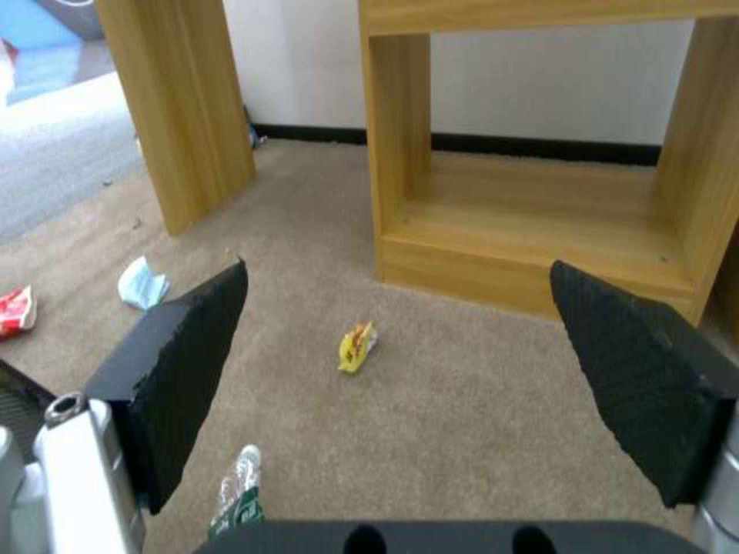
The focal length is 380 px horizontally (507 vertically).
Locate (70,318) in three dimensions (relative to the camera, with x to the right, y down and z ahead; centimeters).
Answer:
(-71.0, 7.5, 87.4)

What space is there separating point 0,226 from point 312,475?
1450mm

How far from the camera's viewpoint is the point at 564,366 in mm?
625

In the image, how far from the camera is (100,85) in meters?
3.00

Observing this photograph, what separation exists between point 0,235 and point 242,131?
0.84m

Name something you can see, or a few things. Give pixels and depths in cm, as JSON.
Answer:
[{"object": "bottle", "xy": [241, 493], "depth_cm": 49.0}]

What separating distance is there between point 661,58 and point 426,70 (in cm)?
65.4

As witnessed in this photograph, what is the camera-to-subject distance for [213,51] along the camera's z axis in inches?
45.68

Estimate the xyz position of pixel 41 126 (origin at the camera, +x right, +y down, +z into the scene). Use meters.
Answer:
(-1.984, -0.675, 2.227)

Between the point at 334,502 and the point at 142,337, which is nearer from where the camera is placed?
the point at 142,337

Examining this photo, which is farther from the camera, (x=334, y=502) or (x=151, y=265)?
(x=151, y=265)

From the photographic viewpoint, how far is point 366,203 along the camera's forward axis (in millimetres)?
1113

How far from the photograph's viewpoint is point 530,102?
117.7 centimetres

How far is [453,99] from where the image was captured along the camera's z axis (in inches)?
49.64

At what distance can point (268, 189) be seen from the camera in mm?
1267

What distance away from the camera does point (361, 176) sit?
1.25m

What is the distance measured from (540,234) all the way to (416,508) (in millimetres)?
470

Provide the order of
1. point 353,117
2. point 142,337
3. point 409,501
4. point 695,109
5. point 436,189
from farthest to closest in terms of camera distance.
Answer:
point 353,117 > point 436,189 > point 695,109 > point 409,501 > point 142,337
